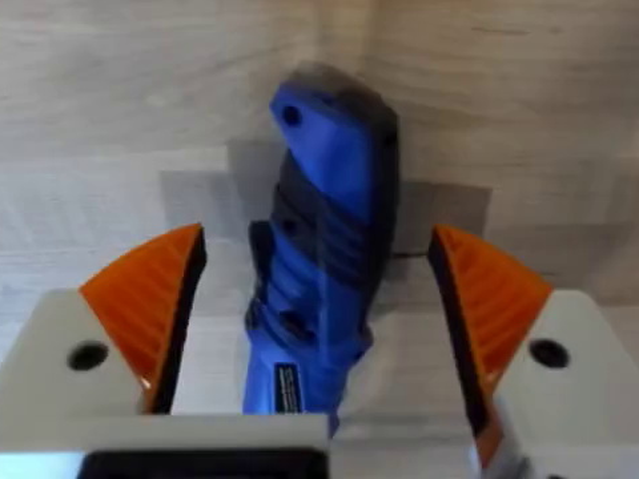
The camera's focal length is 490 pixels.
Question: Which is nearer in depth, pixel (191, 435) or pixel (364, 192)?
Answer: pixel (191, 435)

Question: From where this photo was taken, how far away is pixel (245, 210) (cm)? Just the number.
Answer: 20.7

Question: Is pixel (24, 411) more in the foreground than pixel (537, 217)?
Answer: Yes

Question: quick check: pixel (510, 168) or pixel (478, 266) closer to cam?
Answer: pixel (478, 266)

